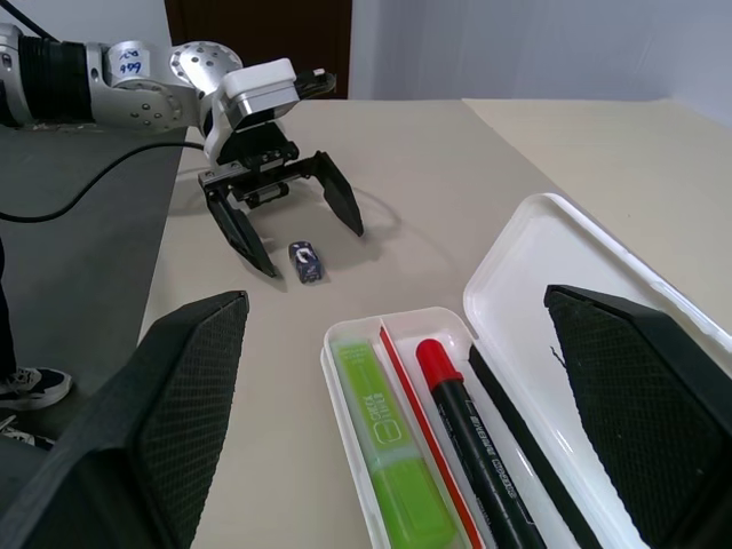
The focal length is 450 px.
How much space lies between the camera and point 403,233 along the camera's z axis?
387 mm

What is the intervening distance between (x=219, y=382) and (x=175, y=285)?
258 millimetres

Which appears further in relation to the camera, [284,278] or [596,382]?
[284,278]

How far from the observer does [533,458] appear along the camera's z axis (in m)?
0.233

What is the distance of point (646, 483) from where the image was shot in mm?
69

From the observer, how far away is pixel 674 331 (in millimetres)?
71

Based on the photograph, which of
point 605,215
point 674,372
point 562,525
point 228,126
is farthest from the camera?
point 605,215

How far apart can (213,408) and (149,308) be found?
24.7 cm

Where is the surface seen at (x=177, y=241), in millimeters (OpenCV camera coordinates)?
(-144, -25, 356)

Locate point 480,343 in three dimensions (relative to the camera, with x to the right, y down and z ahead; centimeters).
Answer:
(7.6, 4.4, 28.3)

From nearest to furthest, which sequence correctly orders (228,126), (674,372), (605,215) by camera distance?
(674,372)
(228,126)
(605,215)

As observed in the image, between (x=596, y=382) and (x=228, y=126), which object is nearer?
(x=596, y=382)

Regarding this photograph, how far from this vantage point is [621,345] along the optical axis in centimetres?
7.4

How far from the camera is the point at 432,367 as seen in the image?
0.862ft

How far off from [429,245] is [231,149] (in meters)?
0.173

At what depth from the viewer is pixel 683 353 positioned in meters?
0.066

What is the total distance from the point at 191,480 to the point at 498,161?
51.8 cm

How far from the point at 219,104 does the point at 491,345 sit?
0.760 feet

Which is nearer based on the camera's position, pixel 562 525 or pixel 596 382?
pixel 596 382

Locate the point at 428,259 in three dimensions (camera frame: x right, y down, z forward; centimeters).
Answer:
(5.5, -1.2, 36.2)

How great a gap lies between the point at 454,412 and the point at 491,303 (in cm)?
7.8

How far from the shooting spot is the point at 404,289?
331 mm

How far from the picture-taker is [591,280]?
0.222 meters
